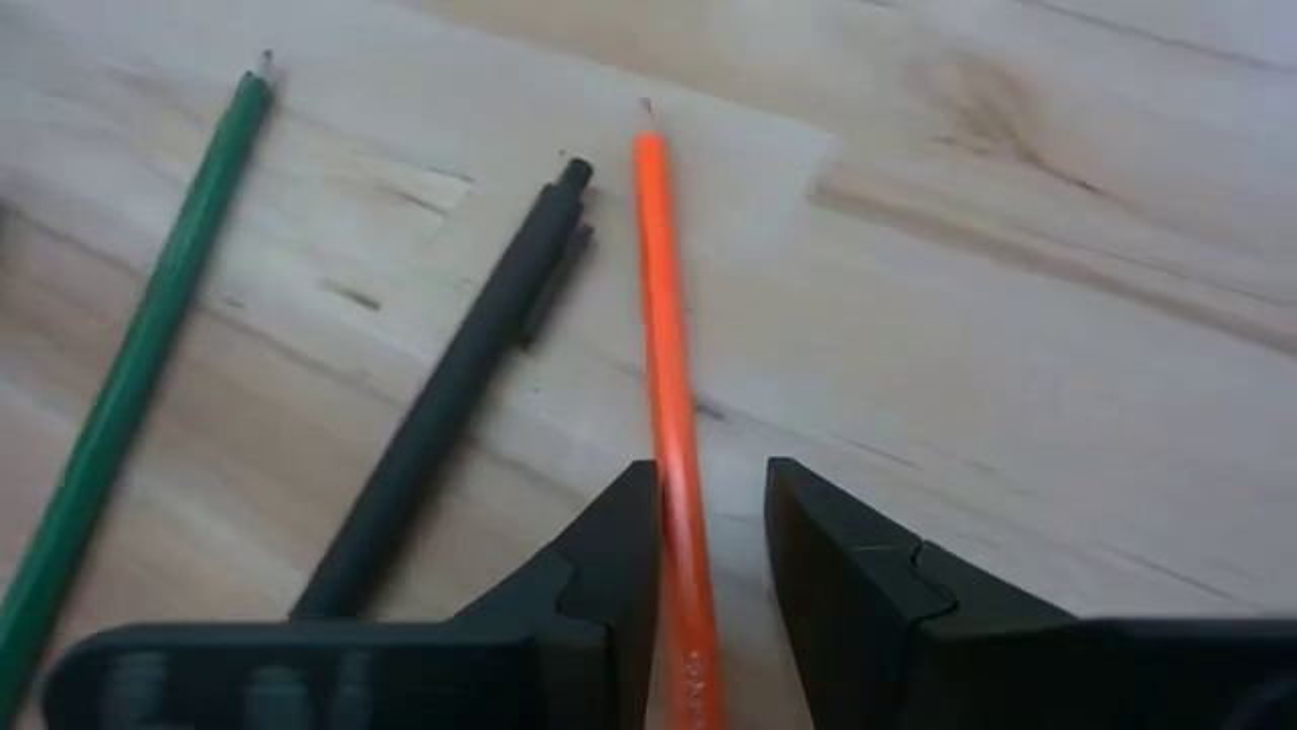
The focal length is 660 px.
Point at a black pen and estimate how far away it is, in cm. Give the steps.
Location: (448, 396)
Opposite edges: (426, 381), (476, 411)
Size in pixels = sqrt((476 - 426)^2 + (411 - 381)^2) = 58 px
Actual size: about 1.1 cm
Depth = focal length * actual size / size in pixels = 660 * 1.1 / 58 = 12.5 cm
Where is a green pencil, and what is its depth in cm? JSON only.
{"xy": [140, 347], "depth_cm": 13.6}
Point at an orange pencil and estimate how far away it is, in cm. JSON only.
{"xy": [669, 386], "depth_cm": 12.1}
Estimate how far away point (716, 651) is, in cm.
10.4
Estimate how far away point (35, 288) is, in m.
0.153
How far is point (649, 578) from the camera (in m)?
0.081
